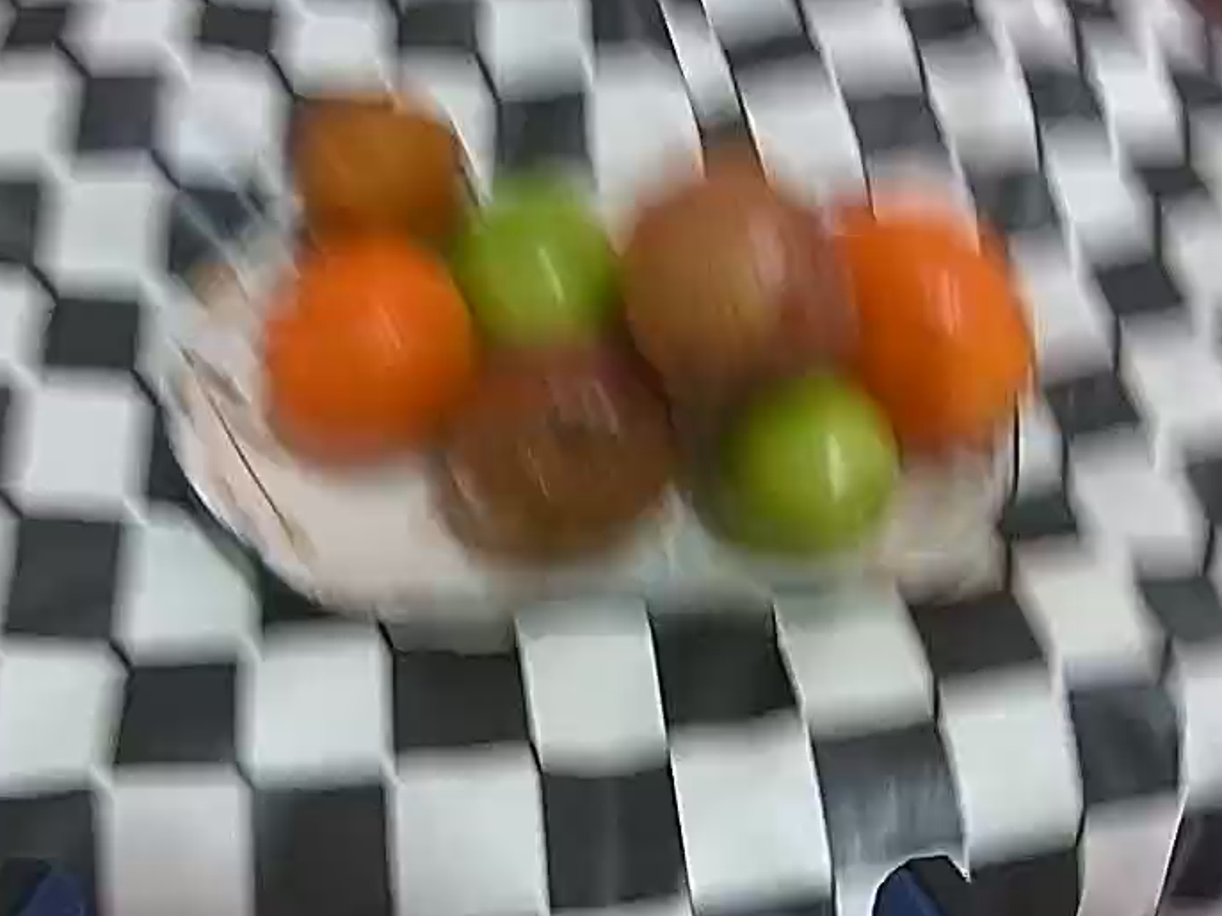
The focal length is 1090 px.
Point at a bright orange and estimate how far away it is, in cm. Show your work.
Pixel: (370, 335)
Edges: (264, 361), (474, 335)
Apparent size = √((474 − 264)² + (361 − 335)²) = 212 px
Physical size ≈ 6.5 cm
Distance from the camera = focal length × physical size ÷ apparent size = 1090 × 6.5 ÷ 212 = 33.4 cm
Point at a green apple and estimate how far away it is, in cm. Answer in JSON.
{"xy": [815, 456], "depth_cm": 30.2}
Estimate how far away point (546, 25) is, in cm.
38.5
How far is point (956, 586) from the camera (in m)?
0.326
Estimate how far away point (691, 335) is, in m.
0.282
